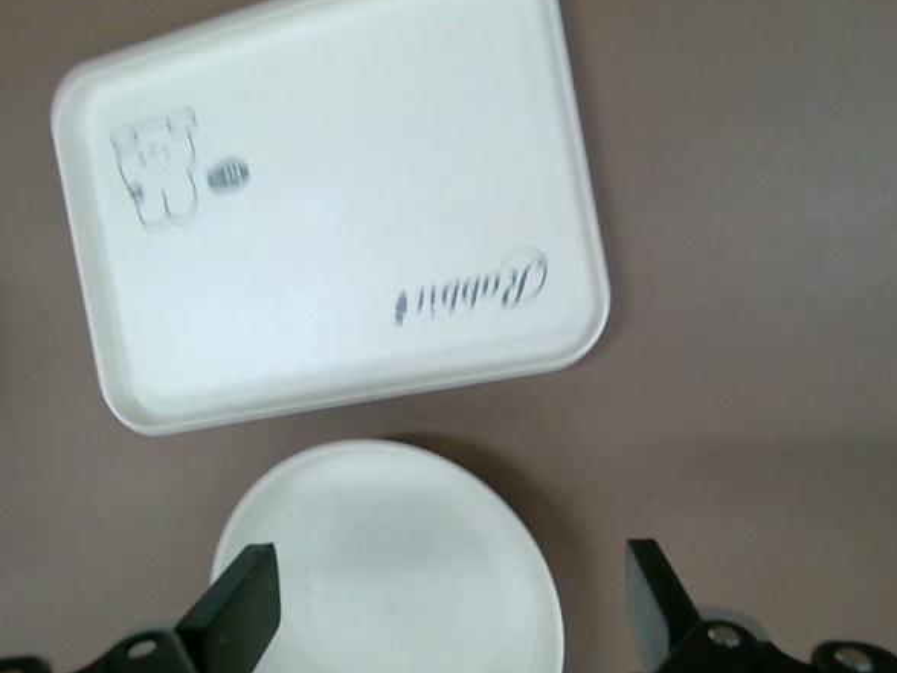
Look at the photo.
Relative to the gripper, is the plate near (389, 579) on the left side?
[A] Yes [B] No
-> A
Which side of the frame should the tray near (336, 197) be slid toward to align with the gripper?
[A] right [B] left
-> A
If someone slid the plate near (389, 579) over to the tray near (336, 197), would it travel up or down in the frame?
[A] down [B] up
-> B
